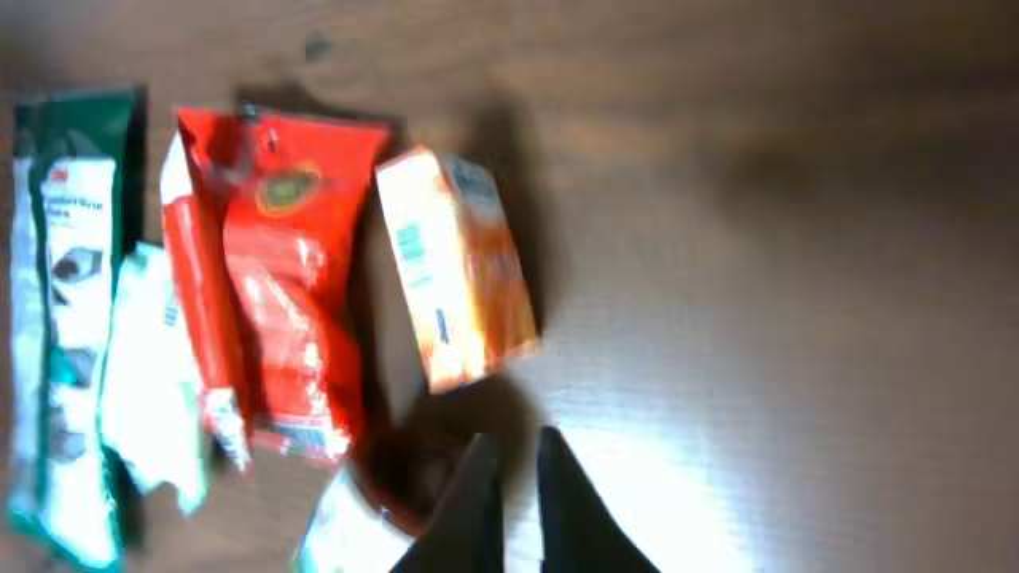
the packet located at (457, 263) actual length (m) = 0.074
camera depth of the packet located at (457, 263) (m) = 0.164
